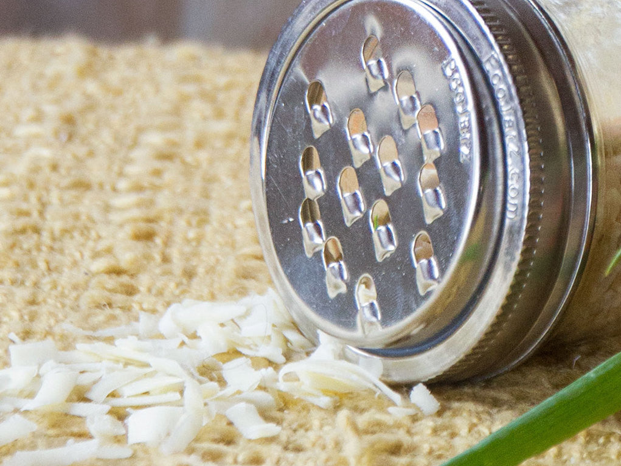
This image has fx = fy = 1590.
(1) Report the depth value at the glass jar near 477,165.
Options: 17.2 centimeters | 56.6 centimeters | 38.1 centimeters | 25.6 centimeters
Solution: 25.6 centimeters
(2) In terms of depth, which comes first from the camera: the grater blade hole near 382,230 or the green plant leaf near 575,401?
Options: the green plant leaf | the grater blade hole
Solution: the green plant leaf
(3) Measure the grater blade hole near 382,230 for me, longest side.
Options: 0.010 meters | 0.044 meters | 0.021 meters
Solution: 0.010 meters
